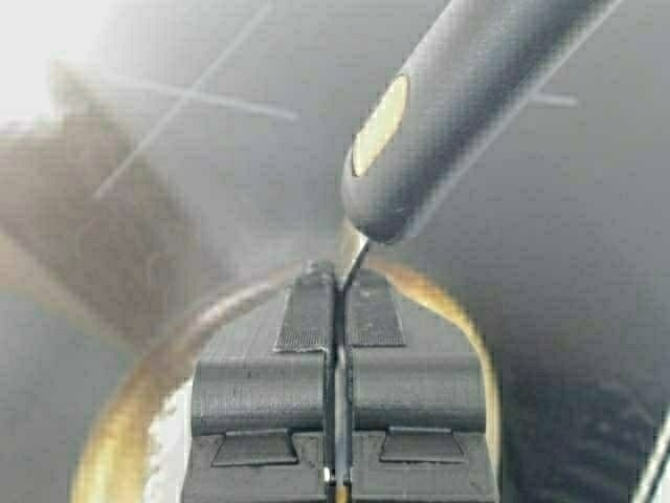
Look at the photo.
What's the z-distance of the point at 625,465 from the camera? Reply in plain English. That's 26.8 cm.
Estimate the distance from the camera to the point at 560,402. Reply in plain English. Approximately 29.1 cm.
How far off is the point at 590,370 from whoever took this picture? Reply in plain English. Approximately 29.5 cm.
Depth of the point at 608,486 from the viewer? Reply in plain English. That's 26.6 cm.
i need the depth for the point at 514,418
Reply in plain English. Roughly 29.3 cm.
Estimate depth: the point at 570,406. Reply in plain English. About 28.9 cm.
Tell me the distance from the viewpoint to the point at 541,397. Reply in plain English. Close to 29.4 cm.
